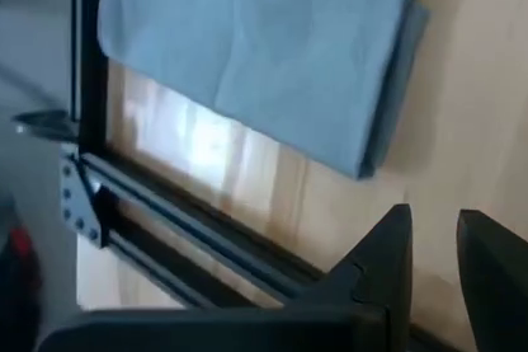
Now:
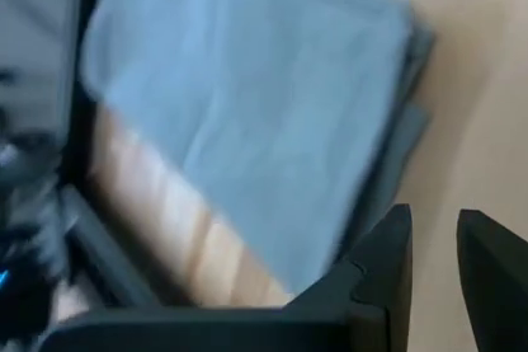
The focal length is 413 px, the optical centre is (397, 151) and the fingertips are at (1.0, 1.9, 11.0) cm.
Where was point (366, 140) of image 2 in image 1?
[383, 43]
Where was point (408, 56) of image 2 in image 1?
out of view
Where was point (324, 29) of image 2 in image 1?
out of view
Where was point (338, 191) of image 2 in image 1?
[363, 94]
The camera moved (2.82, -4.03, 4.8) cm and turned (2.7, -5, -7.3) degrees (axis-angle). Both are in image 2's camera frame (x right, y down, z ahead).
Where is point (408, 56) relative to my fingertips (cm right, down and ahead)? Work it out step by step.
In image 1: out of view, so can't triangulate
Depth ≈ 14.2 cm
Right of the camera = (x − centre x) × depth ÷ focal length = (408 − 397) × 14.2 ÷ 413 = 0.4 cm
Down from the camera = (y − centre y) × depth ÷ focal length = (56 − 151) × 14.2 ÷ 413 = -3.3 cm
Offset = (right, down, depth) − fingertips = (0.4, -3.3, 14.2) − (1.0, 1.9, 11.0) = (-0.6, -5.2, 3.2) cm
If I closed now, would that point be between the fingertips? no
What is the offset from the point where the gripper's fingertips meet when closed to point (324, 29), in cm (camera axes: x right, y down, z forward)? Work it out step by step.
In image 1: out of view, so can't triangulate
Depth ≈ 15.8 cm
Right of the camera = (x − centre x) × depth ÷ focal length = (324 − 397) × 15.8 ÷ 413 = -2.8 cm
Down from the camera = (y − centre y) × depth ÷ focal length = (29 − 151) × 15.8 ÷ 413 = -4.7 cm
Offset = (right, down, depth) − fingertips = (-2.8, -4.7, 15.8) − (1.0, 1.9, 11.0) = (-3.8, -6.6, 4.8) cm
If I closed now, would that point be between the fingertips? no
